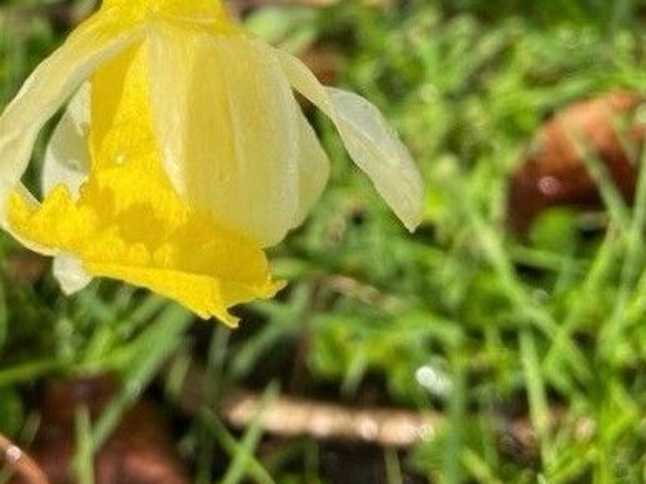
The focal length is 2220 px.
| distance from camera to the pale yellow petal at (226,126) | 29.6 centimeters |
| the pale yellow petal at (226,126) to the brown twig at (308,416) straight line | 10.3 centimeters |
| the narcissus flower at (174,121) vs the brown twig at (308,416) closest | The narcissus flower |
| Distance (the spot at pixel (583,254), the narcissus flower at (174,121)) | 13.7 centimeters |
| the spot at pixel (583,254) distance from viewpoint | 40.7 centimeters |
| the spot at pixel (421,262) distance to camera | 40.1 centimeters |
